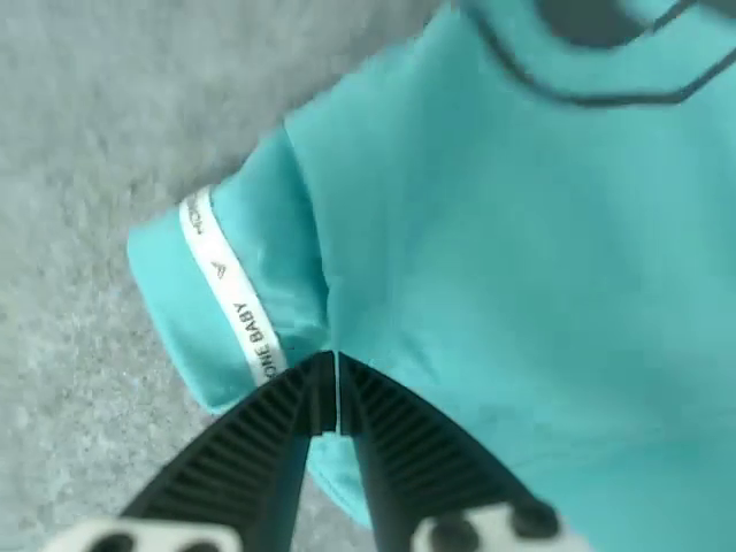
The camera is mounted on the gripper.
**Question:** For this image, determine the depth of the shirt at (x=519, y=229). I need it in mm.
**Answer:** 146 millimeters.

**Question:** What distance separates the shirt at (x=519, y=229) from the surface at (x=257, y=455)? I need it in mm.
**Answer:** 94 millimeters.

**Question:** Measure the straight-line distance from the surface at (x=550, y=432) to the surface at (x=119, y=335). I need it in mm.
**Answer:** 143 millimeters.

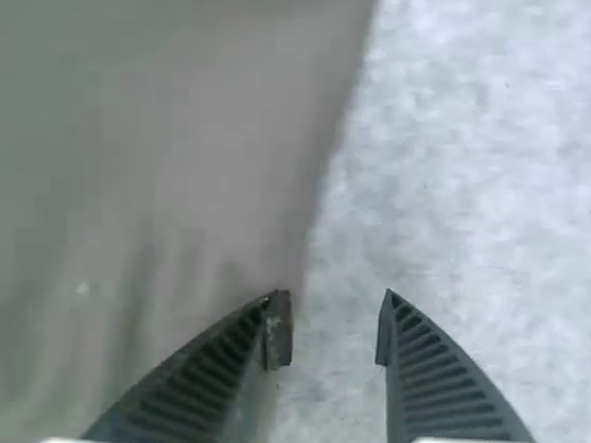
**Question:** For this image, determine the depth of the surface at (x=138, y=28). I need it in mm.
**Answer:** 131 millimeters.

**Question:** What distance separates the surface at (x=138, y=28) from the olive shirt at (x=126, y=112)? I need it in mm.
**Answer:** 22 millimeters.

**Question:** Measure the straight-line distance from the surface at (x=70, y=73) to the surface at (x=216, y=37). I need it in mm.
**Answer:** 40 millimeters.

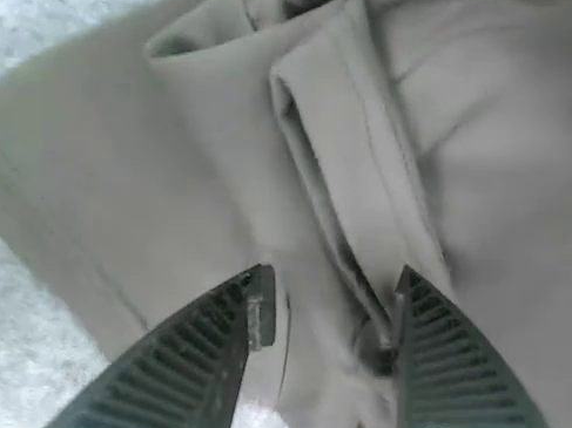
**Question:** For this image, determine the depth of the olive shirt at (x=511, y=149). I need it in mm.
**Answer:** 127 millimeters.

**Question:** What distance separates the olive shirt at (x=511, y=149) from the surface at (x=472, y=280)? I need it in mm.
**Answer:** 40 millimeters.

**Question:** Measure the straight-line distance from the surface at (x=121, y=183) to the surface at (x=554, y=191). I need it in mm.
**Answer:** 114 millimeters.

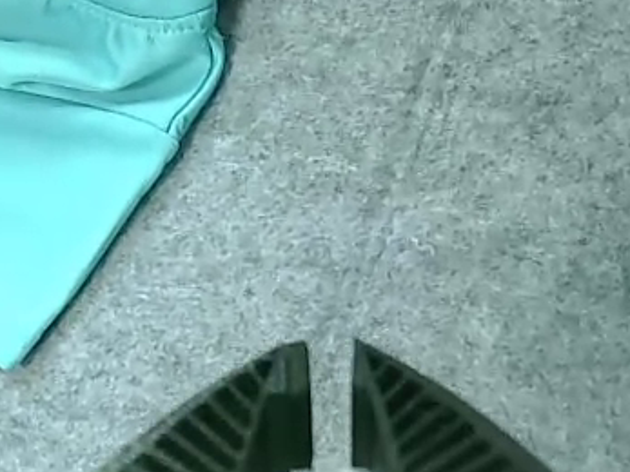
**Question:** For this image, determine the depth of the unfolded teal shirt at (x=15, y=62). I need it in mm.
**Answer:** 300 millimeters.

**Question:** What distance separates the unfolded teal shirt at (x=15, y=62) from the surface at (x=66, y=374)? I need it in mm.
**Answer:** 113 millimeters.

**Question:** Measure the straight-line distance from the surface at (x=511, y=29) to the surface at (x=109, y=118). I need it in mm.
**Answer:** 144 millimeters.

